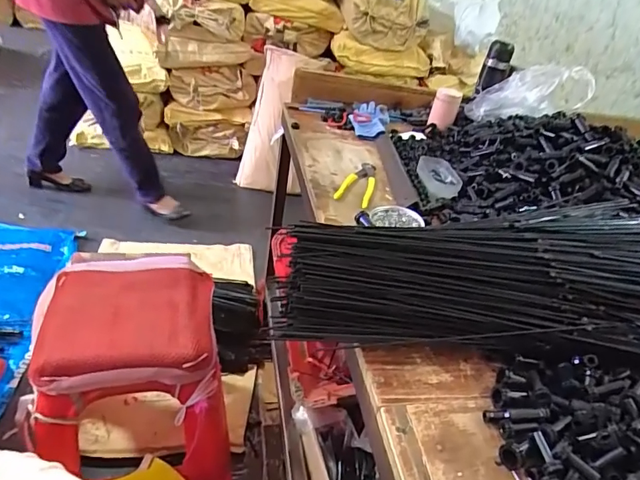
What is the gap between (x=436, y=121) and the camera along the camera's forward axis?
1118mm

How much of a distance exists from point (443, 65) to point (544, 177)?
1.394m

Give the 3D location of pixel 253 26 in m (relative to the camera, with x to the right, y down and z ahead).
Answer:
(-0.288, -0.935, 2.044)

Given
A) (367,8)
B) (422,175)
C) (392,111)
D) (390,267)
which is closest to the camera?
(390,267)

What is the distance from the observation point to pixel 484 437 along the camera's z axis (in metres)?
0.453

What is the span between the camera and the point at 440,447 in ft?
1.436

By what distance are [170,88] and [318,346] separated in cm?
143.9

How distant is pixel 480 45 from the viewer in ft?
6.869

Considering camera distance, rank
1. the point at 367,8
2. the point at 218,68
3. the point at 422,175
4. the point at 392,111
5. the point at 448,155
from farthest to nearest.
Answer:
the point at 218,68
the point at 367,8
the point at 392,111
the point at 448,155
the point at 422,175

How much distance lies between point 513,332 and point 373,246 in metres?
0.184

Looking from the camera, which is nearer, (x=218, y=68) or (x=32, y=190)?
(x=32, y=190)

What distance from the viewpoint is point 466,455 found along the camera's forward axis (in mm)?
434

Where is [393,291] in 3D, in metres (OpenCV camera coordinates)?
(0.084, 0.059, 0.520)

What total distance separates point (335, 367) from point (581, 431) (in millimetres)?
908

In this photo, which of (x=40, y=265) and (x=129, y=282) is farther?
(x=40, y=265)

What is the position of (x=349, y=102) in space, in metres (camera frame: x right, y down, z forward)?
(0.076, -0.344, 1.149)

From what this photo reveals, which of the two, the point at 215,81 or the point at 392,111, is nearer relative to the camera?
the point at 392,111

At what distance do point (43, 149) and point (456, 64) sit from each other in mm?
1748

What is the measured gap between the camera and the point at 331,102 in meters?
1.146

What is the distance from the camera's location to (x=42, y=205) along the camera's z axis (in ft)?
5.994

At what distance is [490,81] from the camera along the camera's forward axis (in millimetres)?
1156

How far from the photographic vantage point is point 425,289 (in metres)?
0.528

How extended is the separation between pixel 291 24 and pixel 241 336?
4.596 ft
